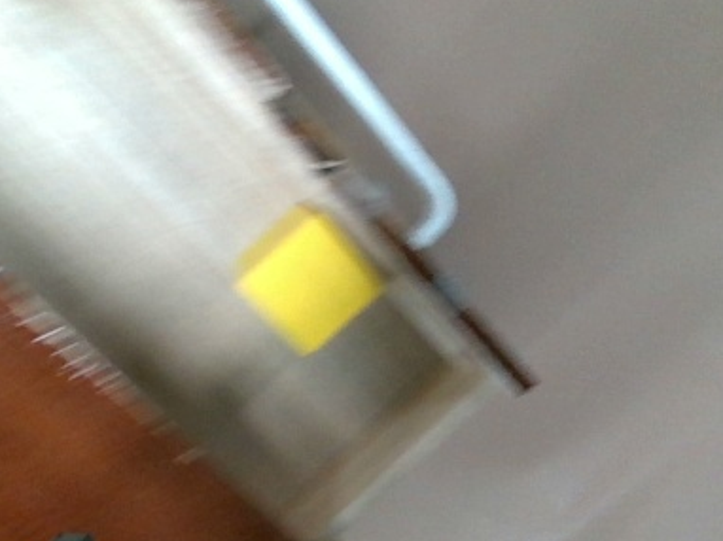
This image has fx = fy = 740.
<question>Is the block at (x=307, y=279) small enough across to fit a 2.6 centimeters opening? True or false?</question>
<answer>false</answer>
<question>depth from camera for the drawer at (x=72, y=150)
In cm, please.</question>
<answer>34.9 centimeters from the camera.</answer>
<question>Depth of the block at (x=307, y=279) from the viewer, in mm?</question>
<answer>The block at (x=307, y=279) sits about 350 millimeters away.</answer>
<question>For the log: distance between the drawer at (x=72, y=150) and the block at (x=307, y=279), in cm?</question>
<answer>Straight line: 12.8 centimeters.</answer>
